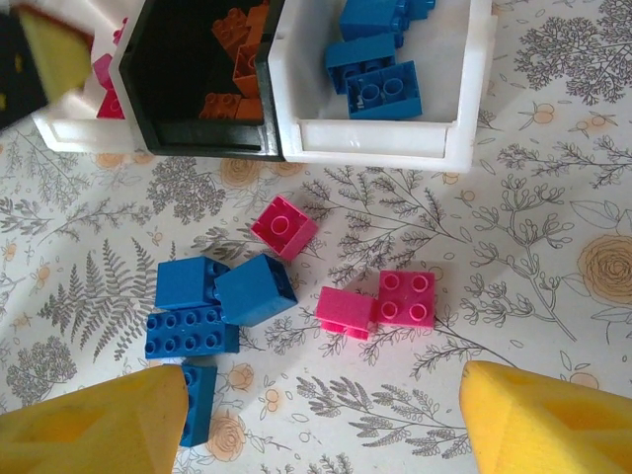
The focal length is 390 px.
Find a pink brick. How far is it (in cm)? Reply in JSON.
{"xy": [283, 227], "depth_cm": 26.0}
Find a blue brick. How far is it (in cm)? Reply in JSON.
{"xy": [255, 291], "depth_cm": 24.0}
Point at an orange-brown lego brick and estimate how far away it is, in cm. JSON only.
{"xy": [220, 106], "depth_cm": 30.6}
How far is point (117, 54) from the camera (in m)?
0.278
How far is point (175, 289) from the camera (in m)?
0.259
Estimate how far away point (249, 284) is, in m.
0.242
